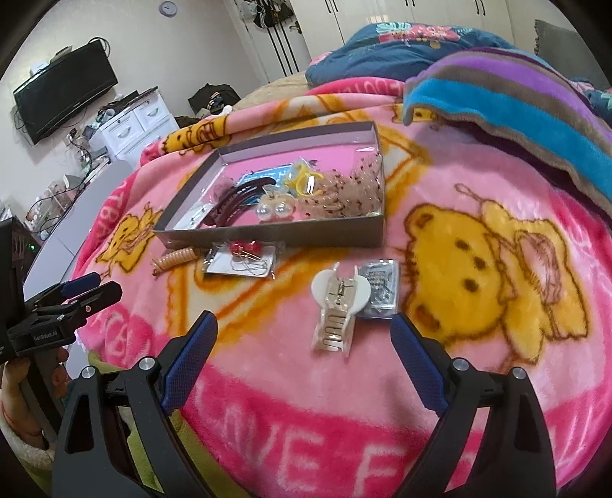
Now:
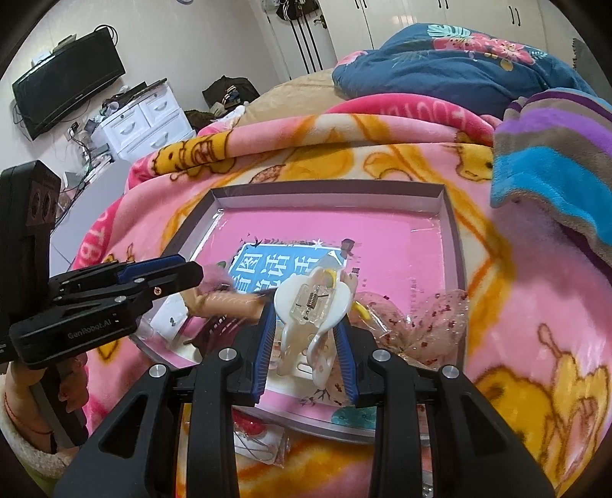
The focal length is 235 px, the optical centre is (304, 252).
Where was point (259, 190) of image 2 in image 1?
[253, 144]
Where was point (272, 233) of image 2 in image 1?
[263, 166]
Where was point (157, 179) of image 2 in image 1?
[168, 155]
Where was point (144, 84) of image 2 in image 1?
[136, 93]
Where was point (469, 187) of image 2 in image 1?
[399, 126]
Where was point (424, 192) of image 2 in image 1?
[361, 128]
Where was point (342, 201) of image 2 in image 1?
[309, 142]
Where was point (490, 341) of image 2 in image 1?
[414, 191]
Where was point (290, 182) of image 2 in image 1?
[273, 135]
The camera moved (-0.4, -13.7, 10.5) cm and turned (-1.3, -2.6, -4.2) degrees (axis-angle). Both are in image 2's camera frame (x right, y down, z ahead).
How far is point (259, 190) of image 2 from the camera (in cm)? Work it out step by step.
Same point in image 1: (253, 144)
Lens distortion: too large to triangulate
Estimated depth ~ 29.2 cm
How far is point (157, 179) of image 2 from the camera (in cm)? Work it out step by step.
Same point in image 1: (168, 155)
Lens distortion: too large to triangulate
Estimated depth ~ 40.4 cm
